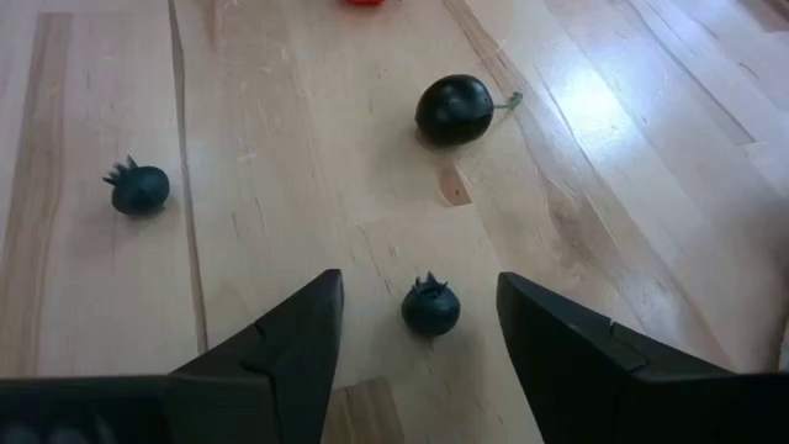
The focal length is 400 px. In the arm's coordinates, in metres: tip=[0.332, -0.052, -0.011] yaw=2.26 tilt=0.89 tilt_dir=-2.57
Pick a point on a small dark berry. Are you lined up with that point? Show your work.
Small dark berry: pixel (430, 307)
Going straight down, the gripper lands at: (431, 288)
Error right in the picture ~ -0.001 m
Error up in the picture ~ -0.006 m
Picture right, in the arm's axes = (cos(yaw), sin(yaw)) = (cos(2.26), sin(2.26)) = (-0.636, 0.772)
Picture up, in the arm's axes = (-sin(yaw), cos(yaw)) = (-0.772, -0.636)
Move = error right * picture right + error up * picture up = -0.001 * (-0.636, 0.772) + (-0.006) * (-0.772, -0.636) = (0.005, 0.003) m
Target = tip + move = (0.332, -0.052) + (0.005, 0.003) = (0.337, -0.049) m
Length of the move = sqrt(0.005**2 + 0.003**2) = 0.006 m
Lined up (within 0.02 m)? 0.006 < 0.02, so yes
